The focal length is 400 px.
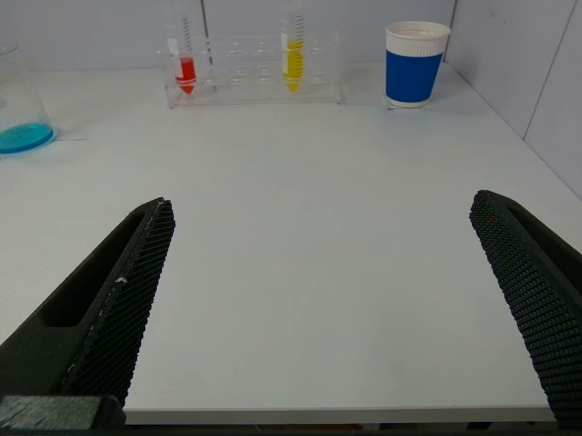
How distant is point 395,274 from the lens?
0.29 meters

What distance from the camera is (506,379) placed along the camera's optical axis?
221mm

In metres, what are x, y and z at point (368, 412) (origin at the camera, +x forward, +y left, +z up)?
(0.210, -0.042, -0.104)

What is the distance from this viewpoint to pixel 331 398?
215 millimetres

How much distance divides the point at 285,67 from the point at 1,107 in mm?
325

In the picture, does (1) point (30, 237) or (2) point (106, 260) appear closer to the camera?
(2) point (106, 260)

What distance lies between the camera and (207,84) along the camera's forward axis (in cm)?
55.9

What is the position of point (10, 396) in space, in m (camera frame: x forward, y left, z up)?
(0.061, 0.044, -0.028)

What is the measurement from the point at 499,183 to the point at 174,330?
31.8 cm

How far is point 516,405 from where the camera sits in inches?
8.19

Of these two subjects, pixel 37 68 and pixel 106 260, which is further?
pixel 37 68

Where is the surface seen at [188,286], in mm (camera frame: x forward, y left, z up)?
(285, 74, -49)

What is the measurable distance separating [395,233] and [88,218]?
268 millimetres

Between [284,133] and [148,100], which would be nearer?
[284,133]

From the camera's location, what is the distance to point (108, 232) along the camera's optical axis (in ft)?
1.10

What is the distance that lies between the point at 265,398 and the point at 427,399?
0.09 meters

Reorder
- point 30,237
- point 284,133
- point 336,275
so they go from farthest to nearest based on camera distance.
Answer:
point 284,133 > point 30,237 > point 336,275

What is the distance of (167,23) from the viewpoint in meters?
0.64

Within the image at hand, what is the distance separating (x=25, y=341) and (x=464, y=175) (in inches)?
15.39

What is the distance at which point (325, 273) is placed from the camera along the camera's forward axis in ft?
0.95

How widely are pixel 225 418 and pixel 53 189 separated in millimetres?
300

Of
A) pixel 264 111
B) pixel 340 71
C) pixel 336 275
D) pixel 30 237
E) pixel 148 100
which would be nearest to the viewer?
pixel 336 275

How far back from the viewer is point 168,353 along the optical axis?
241mm
